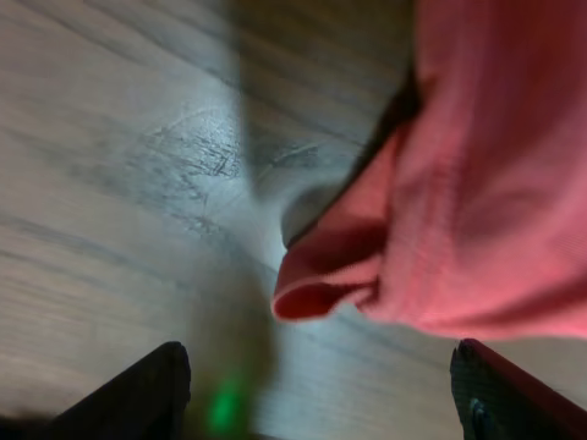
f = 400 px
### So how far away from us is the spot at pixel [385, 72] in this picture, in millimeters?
About 110 millimeters

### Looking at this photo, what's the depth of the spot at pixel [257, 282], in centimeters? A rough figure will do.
About 15 centimeters

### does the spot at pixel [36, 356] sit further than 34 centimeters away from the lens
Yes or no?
No

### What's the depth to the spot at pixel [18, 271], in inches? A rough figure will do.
About 6 inches

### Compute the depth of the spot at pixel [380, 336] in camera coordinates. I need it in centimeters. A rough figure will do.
About 16 centimeters

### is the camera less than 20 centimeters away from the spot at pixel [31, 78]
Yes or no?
Yes

